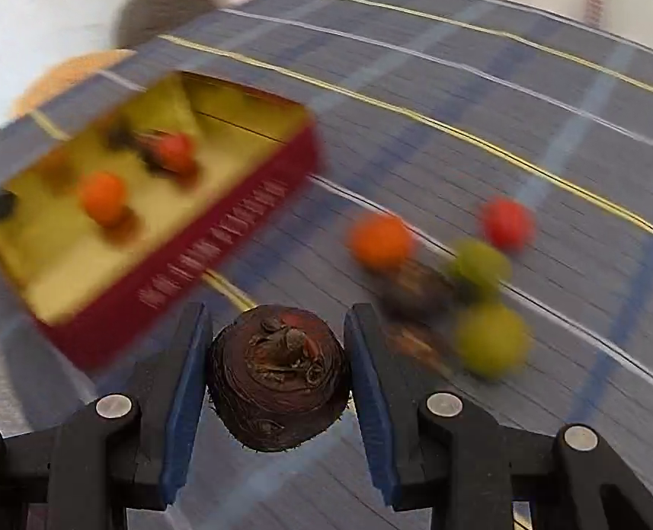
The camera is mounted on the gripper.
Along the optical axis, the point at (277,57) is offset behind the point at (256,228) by 17 cm.
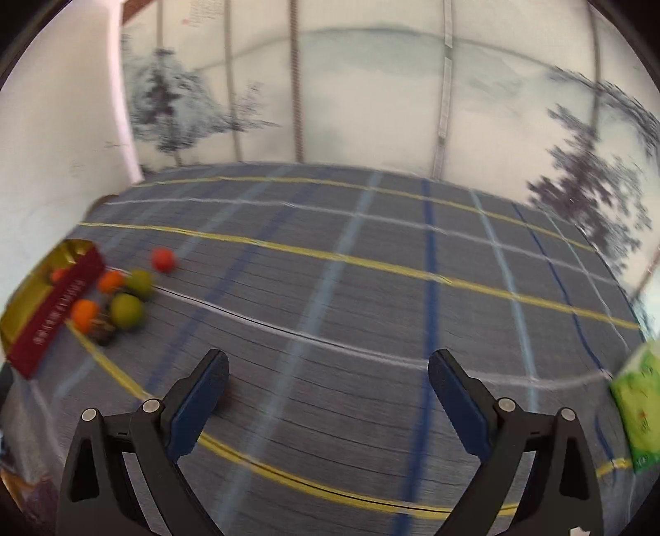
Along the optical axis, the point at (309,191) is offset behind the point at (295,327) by 21 cm.
